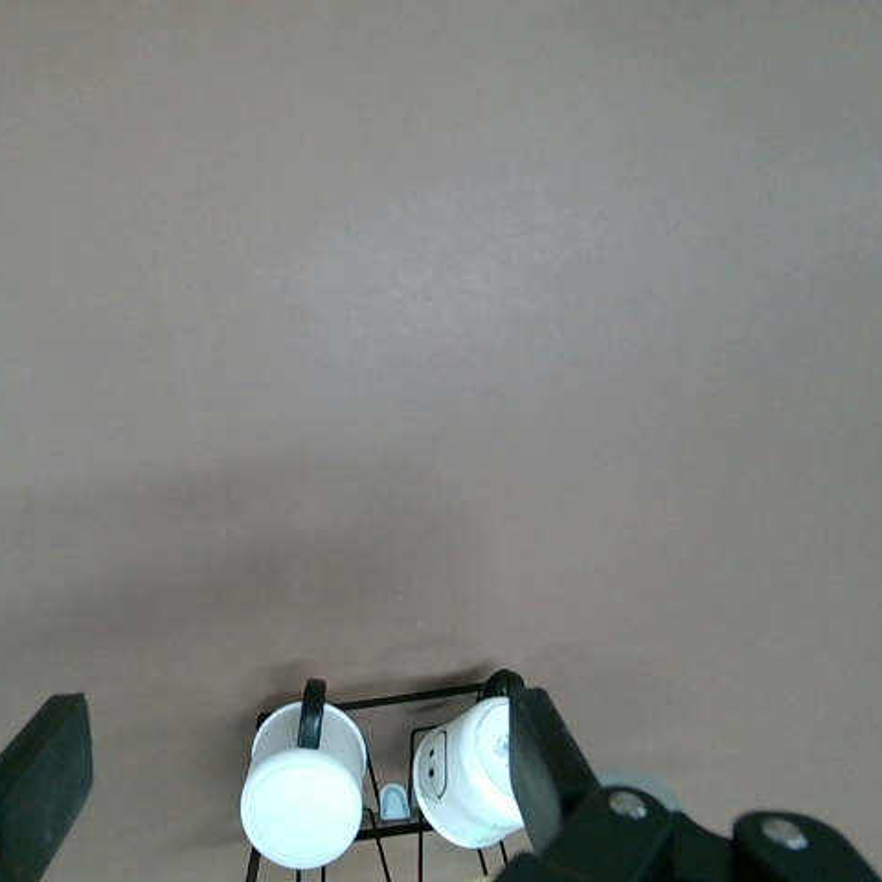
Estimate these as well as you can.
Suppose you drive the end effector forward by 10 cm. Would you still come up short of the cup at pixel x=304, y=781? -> Yes.
